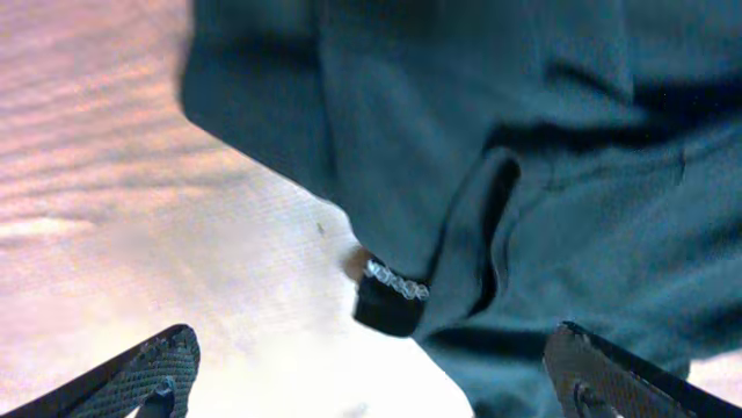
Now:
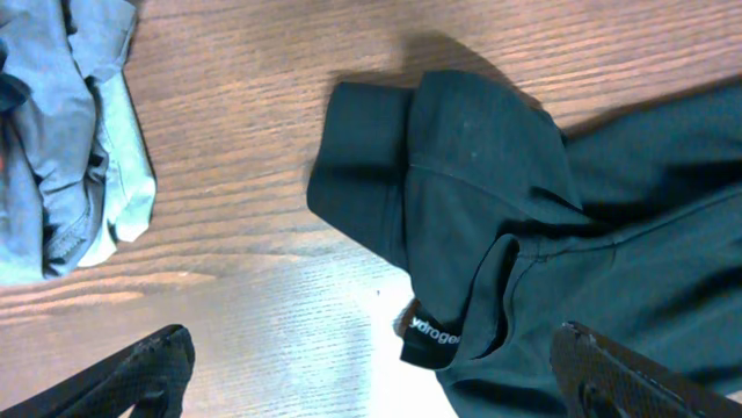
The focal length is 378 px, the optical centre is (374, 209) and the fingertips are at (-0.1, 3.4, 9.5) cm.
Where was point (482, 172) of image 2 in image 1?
[459, 41]
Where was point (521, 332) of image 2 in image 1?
[519, 283]
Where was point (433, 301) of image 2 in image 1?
[385, 252]
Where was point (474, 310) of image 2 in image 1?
[448, 263]
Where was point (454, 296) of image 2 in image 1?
[418, 244]
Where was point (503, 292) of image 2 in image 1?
[492, 237]
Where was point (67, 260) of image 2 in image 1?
out of view
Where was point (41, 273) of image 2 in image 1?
out of view
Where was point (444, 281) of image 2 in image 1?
[400, 224]
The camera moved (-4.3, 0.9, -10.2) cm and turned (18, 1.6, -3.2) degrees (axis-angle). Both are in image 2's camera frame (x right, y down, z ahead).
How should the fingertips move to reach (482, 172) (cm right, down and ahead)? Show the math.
Same point in image 1: (459, 41)
Lens distortion: small
Corrected for the turn = (459, 41) rotated by (-18, -1.6, 3.2) degrees = (447, 174)
Disparity in x = 447 − 482 = -35 px
Pixels from centre = 447 − 374 = 73 px
Depth = (focal length × move right − pixels from centre × move ahead) / disparity = (378 × (-4.3) − 73 × (-10.2)) / (-35) = (-1625.4 − (-744.6)) / (-35) = -880.8 / (-35) = 25.2 cm
Right of the camera = (x − centre x) × depth / focal length = (482 − 374) × 25.2 / 378 = 7.2 cm
Down from the camera = (y − centre y) × depth / focal length = (172 − 209) × 25.2 / 378 = -2.5 cm
Offset = (right, down, depth) − fingertips = (7.2, -2.5, 25.2) − (-0.1, 3.4, 9.5) = (7.3, -5.9, 15.7) cm
Between the fingers? no
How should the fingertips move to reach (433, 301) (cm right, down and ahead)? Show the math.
Same point in image 1: (385, 252)
Lens distortion: small
Corrected for the turn = (385, 252) rotated by (-18, -1.6, 3.2) degrees = (369, 381)
Disparity in y = 381 − 301 = 80 px
Pixels from centre = 381 − 209 = 172 px
Depth = (focal length × move down − pixels from centre × move ahead) / disparity = (378 × 0.9 − 172 × (-10.2)) / 80 = (340.2 − (-1754.4)) / 80 = 2094.6 / 80 = 26.2 cm
Right of the camera = (x − centre x) × depth / focal length = (433 − 374) × 26.2 / 378 = 4.1 cm
Down from the camera = (y − centre y) × depth / focal length = (301 − 209) × 26.2 / 378 = 6.4 cm
Offset = (right, down, depth) − fingertips = (4.1, 6.4, 26.2) − (-0.1, 3.4, 9.5) = (4.2, 3.0, 16.7) cm
Between the fingers? no
